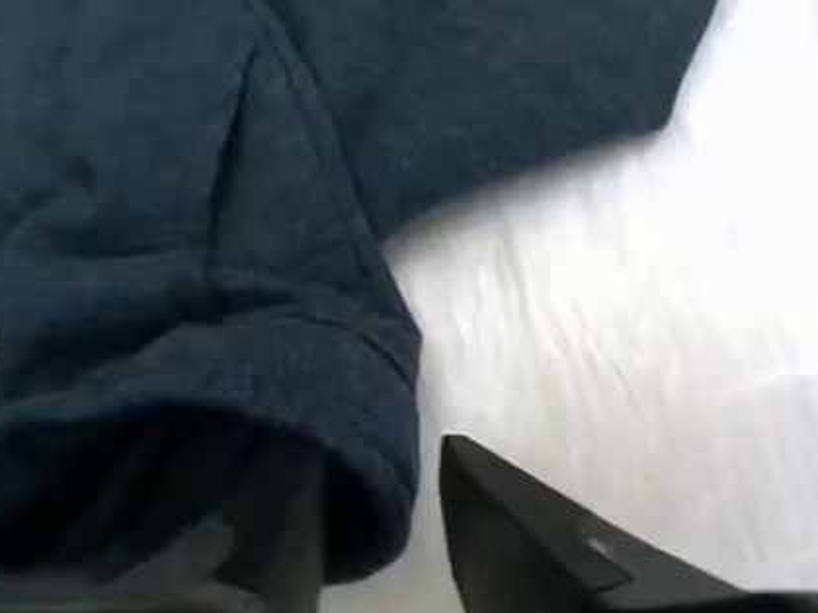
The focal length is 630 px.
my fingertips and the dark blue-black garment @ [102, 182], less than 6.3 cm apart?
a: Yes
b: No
b
